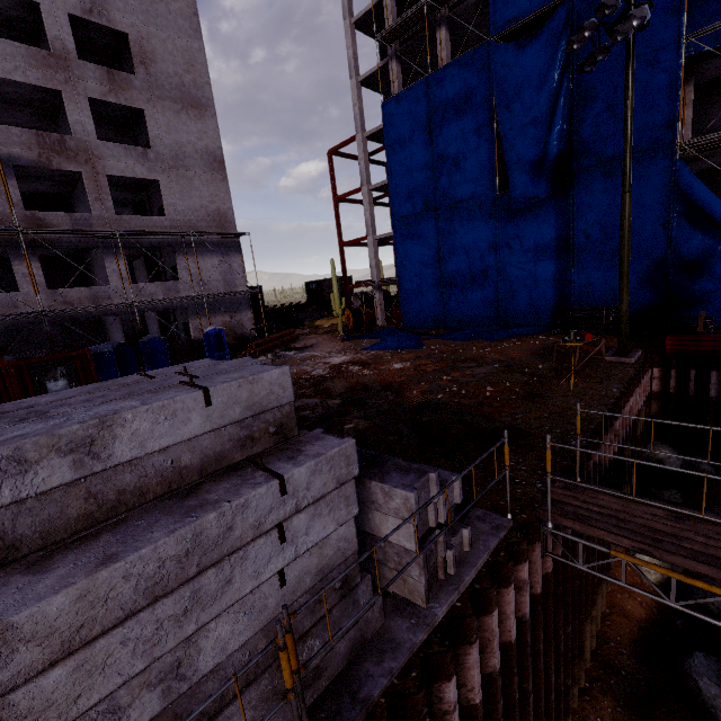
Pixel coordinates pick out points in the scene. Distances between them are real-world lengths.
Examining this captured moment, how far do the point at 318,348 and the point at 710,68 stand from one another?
78.4ft

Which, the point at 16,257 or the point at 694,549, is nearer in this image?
the point at 694,549

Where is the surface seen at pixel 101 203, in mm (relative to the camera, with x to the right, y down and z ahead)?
(-14848, -9025, 20703)

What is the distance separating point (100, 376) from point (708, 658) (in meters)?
22.7

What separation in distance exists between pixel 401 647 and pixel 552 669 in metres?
4.67

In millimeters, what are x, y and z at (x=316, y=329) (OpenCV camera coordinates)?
(-4540, -3161, 36781)

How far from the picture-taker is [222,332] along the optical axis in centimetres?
2281

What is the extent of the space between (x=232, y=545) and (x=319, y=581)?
106 centimetres

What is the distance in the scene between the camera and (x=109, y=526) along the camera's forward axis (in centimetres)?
258

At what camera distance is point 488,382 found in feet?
40.4

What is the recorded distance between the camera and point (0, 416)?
301 centimetres

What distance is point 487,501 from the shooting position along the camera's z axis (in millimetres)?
6020

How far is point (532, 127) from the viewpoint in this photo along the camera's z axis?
19.0 meters

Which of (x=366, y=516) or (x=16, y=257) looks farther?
(x=16, y=257)

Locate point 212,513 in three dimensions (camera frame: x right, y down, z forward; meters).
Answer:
(-1.06, 1.10, 2.59)

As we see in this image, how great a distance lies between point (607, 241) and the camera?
18000mm

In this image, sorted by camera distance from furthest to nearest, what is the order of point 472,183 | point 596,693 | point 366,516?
point 472,183 → point 596,693 → point 366,516

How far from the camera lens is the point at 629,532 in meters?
4.91

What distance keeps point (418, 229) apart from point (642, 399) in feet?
58.5

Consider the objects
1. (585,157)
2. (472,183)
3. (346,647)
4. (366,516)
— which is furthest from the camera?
(472,183)

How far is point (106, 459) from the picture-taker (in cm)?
261

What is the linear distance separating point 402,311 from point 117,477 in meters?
26.3

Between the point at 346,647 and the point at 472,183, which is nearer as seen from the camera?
the point at 346,647
